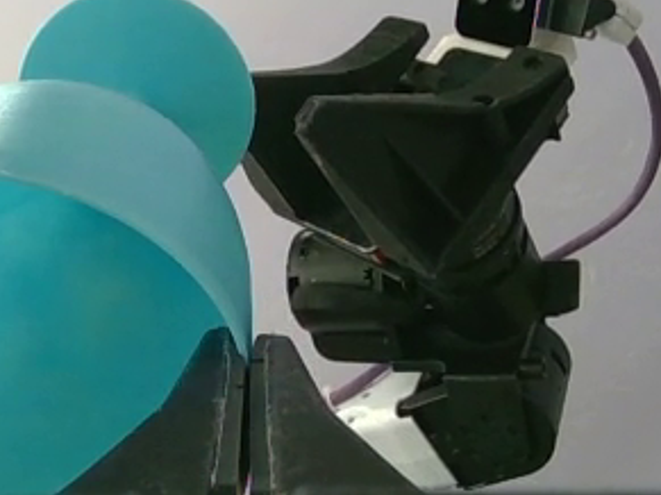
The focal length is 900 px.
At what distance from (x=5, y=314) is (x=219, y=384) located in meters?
0.08

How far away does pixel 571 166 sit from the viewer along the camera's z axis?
789 mm

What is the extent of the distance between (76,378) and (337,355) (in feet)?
1.03

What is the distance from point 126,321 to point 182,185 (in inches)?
1.85

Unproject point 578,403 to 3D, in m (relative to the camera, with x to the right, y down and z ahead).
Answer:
(0.232, 0.147, 0.863)

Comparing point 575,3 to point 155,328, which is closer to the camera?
point 155,328

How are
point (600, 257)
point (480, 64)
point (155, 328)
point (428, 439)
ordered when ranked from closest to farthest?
point (155, 328) → point (480, 64) → point (428, 439) → point (600, 257)

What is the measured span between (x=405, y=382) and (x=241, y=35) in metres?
0.45

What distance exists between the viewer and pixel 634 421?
85.5cm

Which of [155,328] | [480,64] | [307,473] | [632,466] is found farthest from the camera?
[632,466]

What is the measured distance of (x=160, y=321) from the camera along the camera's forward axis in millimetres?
173

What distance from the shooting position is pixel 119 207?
119 mm

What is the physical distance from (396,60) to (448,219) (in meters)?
0.08

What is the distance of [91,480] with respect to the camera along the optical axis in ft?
0.28

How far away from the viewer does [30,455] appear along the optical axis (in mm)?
158

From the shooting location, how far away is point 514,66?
1.128 feet

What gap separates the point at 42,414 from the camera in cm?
16.3

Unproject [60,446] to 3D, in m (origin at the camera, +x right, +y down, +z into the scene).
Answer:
(-0.049, 0.036, 0.160)

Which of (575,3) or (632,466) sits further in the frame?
(632,466)

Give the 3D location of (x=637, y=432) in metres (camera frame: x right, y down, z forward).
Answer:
(0.285, 0.173, 0.859)

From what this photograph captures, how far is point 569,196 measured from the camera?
0.80m

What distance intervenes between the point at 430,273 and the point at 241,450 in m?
0.24
